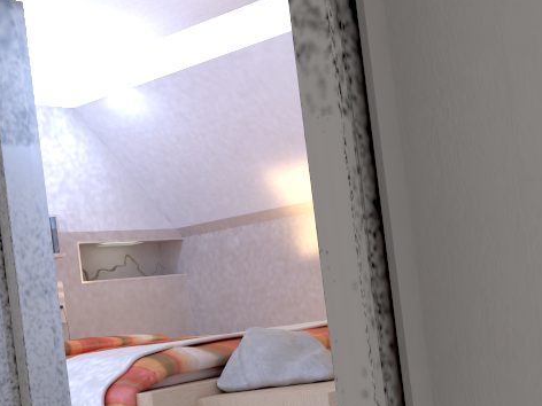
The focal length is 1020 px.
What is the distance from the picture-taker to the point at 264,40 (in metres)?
6.22

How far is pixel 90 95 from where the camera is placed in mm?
7280

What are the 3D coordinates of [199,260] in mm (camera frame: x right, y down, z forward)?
(-556, 452, 7921)

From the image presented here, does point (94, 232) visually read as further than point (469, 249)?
Yes

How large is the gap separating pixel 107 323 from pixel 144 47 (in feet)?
6.60

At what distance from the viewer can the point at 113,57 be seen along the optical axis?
6.90 m

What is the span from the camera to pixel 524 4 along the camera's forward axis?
4.59 ft

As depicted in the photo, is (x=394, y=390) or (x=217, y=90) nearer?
(x=394, y=390)

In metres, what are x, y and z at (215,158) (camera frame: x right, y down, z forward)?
(-0.39, -0.30, 7.19)

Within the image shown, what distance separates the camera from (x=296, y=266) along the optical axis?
23.8ft

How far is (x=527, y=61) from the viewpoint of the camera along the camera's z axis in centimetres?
139

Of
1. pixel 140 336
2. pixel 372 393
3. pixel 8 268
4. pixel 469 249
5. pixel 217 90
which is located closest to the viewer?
pixel 372 393

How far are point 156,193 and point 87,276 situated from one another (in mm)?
825

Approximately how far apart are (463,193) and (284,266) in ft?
19.3

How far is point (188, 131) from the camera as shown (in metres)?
7.10

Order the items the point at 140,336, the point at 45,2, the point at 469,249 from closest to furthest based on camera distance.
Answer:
the point at 469,249 < the point at 45,2 < the point at 140,336

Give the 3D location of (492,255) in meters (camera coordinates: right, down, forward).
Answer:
(0.31, 0.07, 1.43)

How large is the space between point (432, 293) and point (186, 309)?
21.5ft

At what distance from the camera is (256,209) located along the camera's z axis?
7397 millimetres

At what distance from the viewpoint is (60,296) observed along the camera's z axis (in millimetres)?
7065

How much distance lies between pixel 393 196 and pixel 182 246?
261 inches

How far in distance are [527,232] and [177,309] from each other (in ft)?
21.7

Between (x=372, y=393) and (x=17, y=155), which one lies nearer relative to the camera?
(x=372, y=393)
